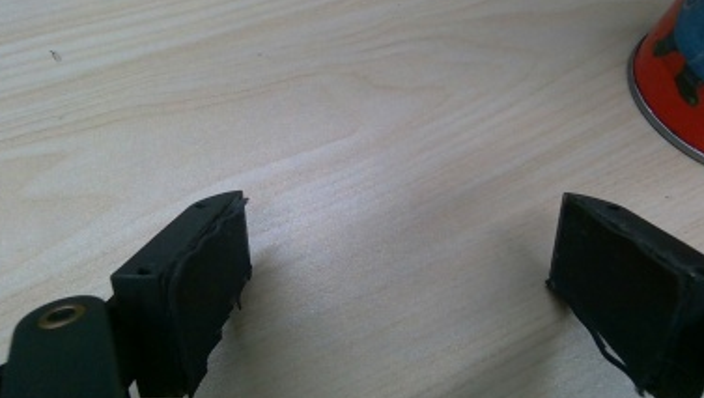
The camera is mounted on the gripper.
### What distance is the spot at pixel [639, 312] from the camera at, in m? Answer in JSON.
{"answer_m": 0.07}

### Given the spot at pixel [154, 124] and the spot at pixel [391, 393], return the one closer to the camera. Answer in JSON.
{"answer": "spot at pixel [391, 393]"}

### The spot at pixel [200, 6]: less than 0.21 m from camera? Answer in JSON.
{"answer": true}

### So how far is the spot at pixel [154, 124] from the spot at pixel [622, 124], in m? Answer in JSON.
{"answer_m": 0.15}

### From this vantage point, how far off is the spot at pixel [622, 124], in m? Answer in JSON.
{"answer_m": 0.12}

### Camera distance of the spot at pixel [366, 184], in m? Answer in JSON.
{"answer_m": 0.12}

